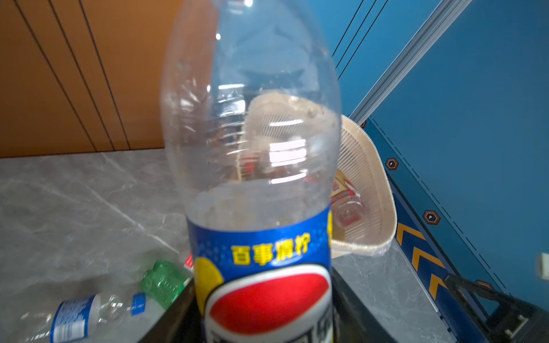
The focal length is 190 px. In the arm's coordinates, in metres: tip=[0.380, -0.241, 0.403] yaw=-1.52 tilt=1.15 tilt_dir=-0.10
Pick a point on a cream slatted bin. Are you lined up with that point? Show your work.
Cream slatted bin: pixel (374, 191)
Spot straight below the gripper: (202, 317)
Error right in the image ~ 0.228 m
Error up in the image ~ 0.152 m
Image right, in the arm's axes = (cos(yaw), sin(yaw)) = (cos(-1.52), sin(-1.52)) = (0.051, -0.999)
Image up, in the arm's axes = (-sin(yaw), cos(yaw)) = (0.999, 0.051)
Move = error right * image right + error up * image up = 0.228 * (0.051, -0.999) + 0.152 * (0.999, 0.051) = (0.163, -0.220) m
New position = tip + move = (0.380, -0.241) + (0.163, -0.220) = (0.543, -0.461) m
Length of the move = sqrt(0.163**2 + (-0.220)**2) = 0.274 m
Lined up (within 0.02 m)? 0.274 >= 0.02, so no
